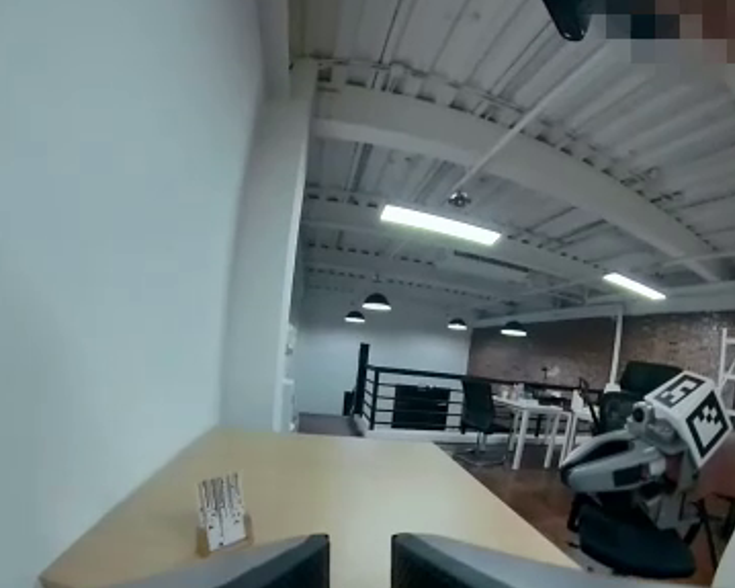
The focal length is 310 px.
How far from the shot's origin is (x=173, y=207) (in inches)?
30.74

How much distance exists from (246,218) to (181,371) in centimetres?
100.1

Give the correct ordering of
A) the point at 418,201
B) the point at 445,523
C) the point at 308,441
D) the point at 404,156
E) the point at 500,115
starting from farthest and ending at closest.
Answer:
the point at 418,201
the point at 404,156
the point at 500,115
the point at 308,441
the point at 445,523

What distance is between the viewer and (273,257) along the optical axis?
1620 mm

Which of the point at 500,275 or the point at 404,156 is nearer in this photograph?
the point at 404,156

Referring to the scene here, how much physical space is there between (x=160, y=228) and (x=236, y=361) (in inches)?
36.83

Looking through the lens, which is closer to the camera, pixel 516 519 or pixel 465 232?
pixel 516 519

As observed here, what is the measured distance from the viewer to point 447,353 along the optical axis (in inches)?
188.60

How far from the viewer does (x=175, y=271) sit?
0.818 m

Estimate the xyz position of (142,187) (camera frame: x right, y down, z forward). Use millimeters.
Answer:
(-494, -265, 611)

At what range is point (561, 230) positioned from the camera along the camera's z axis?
11.570 ft

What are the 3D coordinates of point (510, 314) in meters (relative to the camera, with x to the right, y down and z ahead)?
(2.416, 0.274, 5.048)

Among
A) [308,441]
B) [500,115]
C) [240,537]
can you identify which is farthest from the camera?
[500,115]

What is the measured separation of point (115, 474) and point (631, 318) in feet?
19.083

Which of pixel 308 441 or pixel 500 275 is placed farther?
pixel 500 275

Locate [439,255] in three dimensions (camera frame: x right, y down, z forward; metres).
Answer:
(1.046, -0.586, 4.611)

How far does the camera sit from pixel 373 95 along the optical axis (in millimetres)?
2135

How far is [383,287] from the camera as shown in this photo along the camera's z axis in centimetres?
489.6

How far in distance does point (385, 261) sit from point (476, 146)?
2.752m

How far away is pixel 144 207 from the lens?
0.629 meters

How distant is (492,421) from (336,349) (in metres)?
2.515

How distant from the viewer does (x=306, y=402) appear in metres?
4.432

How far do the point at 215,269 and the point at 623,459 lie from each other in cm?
132.2
